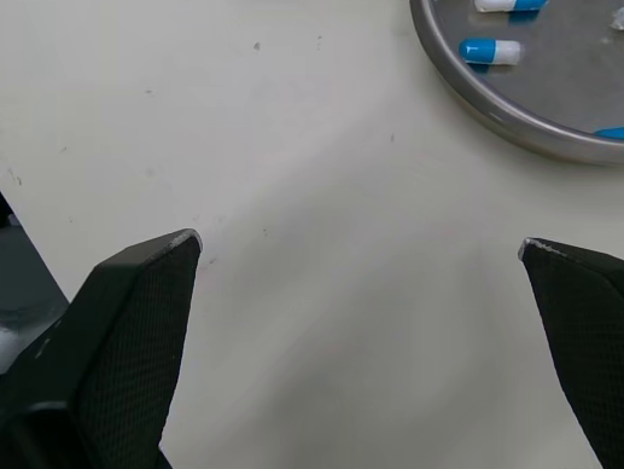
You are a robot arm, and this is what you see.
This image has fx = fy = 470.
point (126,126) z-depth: 17 cm
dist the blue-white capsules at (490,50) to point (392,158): 5 cm
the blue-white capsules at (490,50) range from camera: 15 cm
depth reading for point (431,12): 13 cm
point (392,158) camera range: 15 cm
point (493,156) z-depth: 15 cm
